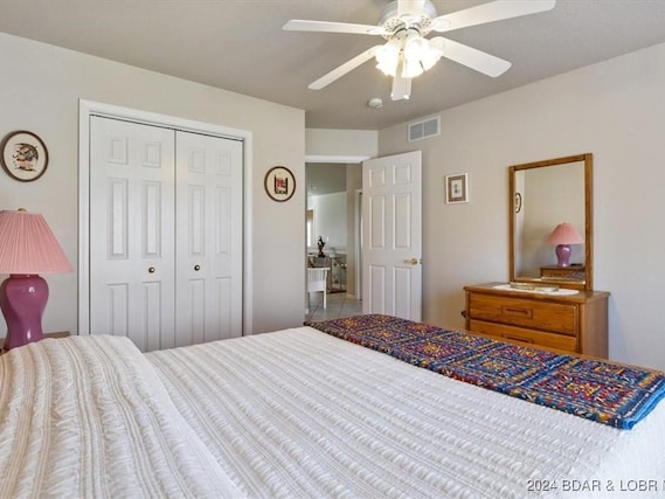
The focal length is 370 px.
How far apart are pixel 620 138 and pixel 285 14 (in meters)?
2.31

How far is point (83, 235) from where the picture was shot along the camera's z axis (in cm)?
242

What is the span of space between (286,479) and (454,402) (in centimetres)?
58

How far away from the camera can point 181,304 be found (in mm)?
2876

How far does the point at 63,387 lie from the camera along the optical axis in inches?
37.1

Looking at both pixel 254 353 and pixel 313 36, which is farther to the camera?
pixel 313 36

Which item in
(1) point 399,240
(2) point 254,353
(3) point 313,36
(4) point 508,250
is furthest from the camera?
(1) point 399,240

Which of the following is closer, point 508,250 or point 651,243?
point 651,243

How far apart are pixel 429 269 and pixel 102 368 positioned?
314cm

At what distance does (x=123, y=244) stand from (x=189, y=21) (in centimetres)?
152

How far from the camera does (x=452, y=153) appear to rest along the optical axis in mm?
3536

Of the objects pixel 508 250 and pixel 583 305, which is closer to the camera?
pixel 583 305

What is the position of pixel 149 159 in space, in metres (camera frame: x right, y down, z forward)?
(-1.37, -0.67, 2.72)

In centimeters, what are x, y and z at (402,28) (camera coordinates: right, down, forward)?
(31, -100, 170)

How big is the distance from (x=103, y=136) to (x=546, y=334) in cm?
327

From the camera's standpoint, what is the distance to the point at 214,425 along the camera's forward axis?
0.96 metres

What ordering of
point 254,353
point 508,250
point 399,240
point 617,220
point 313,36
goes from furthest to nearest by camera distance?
point 399,240 > point 508,250 > point 617,220 > point 313,36 > point 254,353

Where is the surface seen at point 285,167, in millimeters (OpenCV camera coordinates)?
(-435, -753, 3420)

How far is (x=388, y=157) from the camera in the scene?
3.91 m

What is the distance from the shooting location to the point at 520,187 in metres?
3.08

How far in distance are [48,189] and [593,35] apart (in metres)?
3.45

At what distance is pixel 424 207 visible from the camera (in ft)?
12.4

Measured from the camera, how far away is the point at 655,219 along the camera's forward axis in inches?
95.8
